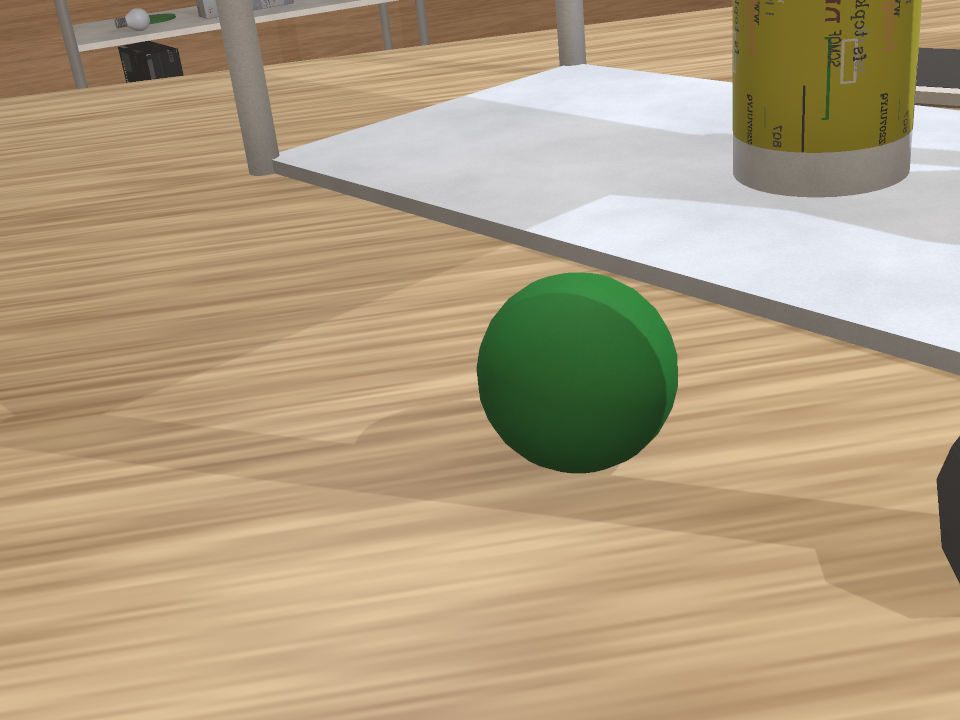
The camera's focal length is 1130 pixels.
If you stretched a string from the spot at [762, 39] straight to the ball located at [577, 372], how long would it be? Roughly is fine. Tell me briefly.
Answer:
Approximately 186mm.
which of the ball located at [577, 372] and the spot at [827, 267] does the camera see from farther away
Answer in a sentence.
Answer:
I'd go with the spot at [827, 267].
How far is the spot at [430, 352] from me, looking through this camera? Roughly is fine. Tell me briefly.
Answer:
Maybe 308mm.
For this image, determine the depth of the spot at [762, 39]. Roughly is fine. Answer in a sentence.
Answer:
The spot at [762, 39] sits about 359mm away.
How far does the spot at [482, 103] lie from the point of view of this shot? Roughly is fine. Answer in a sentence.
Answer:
The camera is 530mm from the spot at [482, 103].
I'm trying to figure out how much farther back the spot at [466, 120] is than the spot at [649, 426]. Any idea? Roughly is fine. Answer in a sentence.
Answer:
The gap is 275mm.
